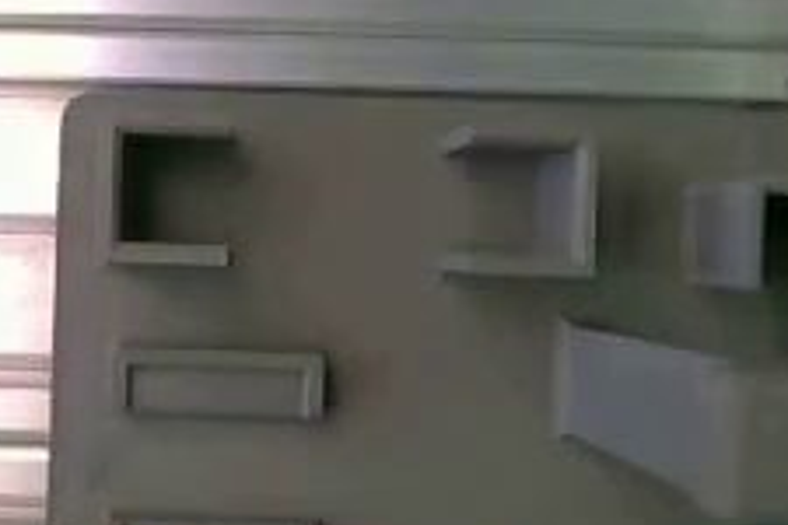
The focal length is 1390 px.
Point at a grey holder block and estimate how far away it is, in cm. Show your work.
Location: (761, 442)
Endpoints: (697, 504), (724, 359)
Size in pixels = √((724 − 697)² + (504 − 359)²) = 147 px
Real size ≈ 2.8 cm
Depth = focal length × real size ÷ size in pixels = 1390 × 2.8 ÷ 147 = 26.5 cm
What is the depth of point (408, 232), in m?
0.390
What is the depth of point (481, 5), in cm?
39.8
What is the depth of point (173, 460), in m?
0.387
